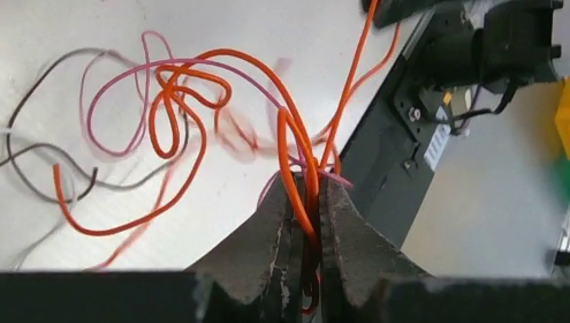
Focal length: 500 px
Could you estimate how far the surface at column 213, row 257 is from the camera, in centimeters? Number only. 8.7
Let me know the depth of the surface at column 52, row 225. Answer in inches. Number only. 12.0
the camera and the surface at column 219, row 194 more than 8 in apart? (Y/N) Y
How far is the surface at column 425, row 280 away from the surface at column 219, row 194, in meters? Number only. 0.352
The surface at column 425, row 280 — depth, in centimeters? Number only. 3.4
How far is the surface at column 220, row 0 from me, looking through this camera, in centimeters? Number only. 37.6
